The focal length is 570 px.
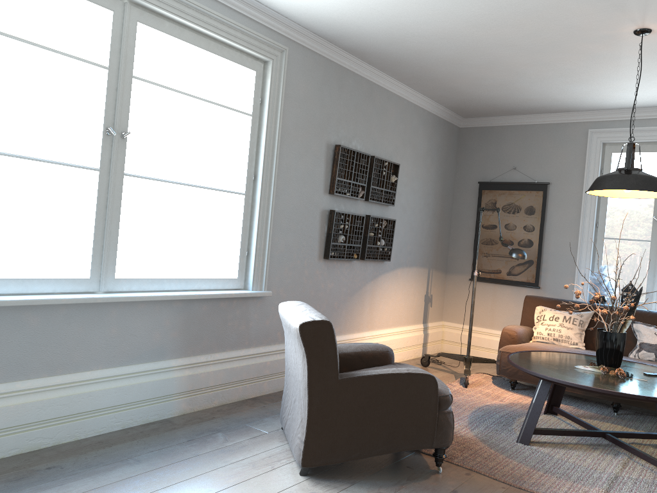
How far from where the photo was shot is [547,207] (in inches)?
240

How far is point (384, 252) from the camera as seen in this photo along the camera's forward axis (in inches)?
214

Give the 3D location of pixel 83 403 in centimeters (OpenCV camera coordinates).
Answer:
(-132, 86, 306)

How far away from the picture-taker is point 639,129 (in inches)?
219

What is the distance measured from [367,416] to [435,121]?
412 cm

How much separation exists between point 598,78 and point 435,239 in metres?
2.38

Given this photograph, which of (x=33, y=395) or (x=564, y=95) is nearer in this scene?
(x=33, y=395)

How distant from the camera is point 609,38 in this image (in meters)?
3.91

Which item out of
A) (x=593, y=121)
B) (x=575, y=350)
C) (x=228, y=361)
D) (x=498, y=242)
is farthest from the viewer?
(x=498, y=242)

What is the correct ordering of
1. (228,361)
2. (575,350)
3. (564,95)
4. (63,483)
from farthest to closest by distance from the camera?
(564,95), (575,350), (228,361), (63,483)

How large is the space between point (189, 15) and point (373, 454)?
108 inches

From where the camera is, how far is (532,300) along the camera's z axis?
218 inches

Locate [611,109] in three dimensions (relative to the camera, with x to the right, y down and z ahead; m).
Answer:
(2.82, -1.33, 5.67)

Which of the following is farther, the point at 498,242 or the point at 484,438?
the point at 498,242

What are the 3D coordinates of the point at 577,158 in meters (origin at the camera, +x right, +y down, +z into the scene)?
(2.59, -0.88, 5.93)

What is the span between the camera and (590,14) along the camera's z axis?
3557mm

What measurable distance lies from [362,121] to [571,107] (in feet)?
7.44

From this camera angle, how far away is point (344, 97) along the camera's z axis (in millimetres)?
4832

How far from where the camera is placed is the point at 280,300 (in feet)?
14.3

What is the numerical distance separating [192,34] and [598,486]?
3.49 m

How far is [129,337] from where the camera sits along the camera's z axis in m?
3.31

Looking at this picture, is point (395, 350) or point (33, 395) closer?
point (33, 395)

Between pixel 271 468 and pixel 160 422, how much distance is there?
0.89 m
